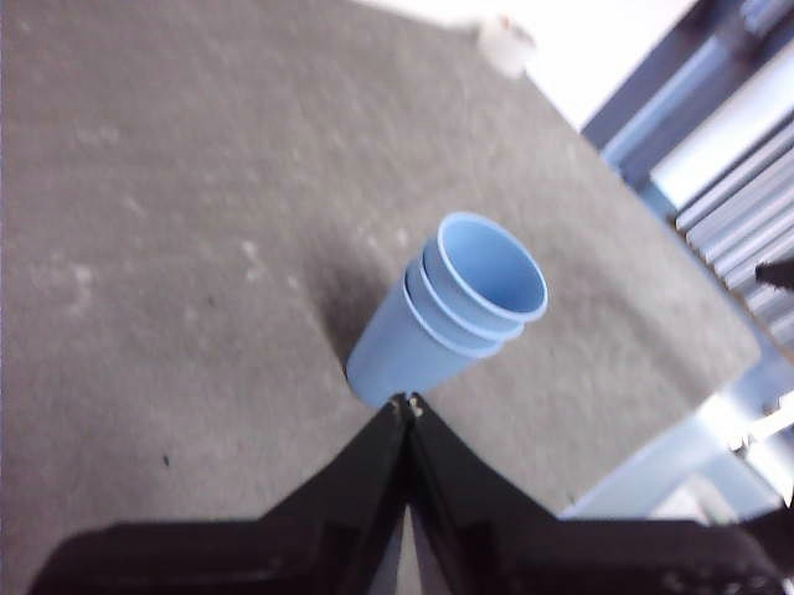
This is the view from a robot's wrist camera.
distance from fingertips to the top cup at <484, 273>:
0.268 metres
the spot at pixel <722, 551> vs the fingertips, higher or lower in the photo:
lower
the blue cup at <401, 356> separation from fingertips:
0.238 metres
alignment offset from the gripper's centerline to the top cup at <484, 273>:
right 0.054 metres, down 0.049 metres
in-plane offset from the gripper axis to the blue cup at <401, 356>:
left 0.003 metres, down 0.094 metres
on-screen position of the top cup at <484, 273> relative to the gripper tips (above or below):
above
